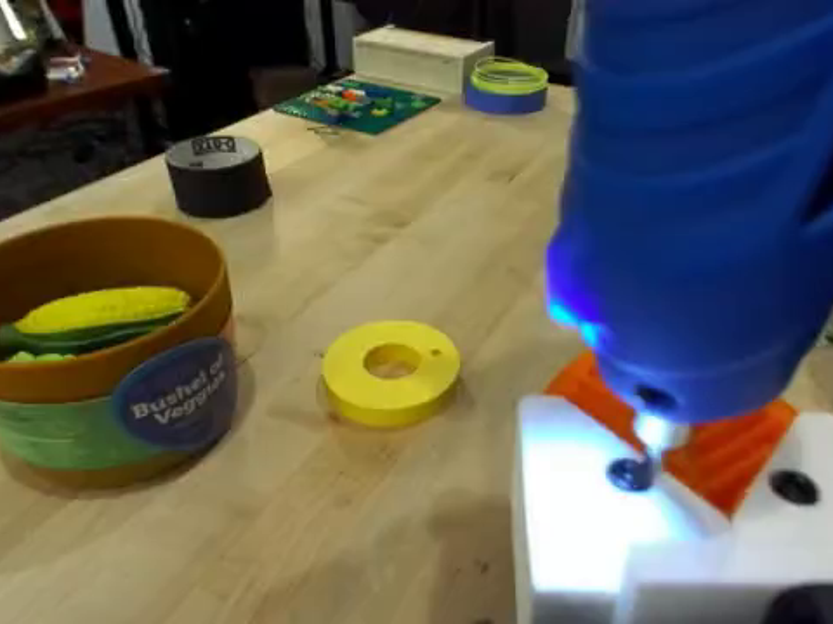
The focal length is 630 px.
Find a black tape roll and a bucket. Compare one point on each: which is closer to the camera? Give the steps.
Black tape roll: at (219, 172), depth ≈ 56.2 cm
Bucket: at (104, 409), depth ≈ 29.5 cm
Comparison: 29.5 < 56.2
Answer: bucket
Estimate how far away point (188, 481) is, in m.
0.35
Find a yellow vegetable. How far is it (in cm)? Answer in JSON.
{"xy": [96, 312], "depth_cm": 34.5}
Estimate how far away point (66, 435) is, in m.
0.30
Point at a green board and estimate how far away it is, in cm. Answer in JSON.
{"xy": [354, 106], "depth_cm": 83.1}
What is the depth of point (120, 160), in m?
2.84
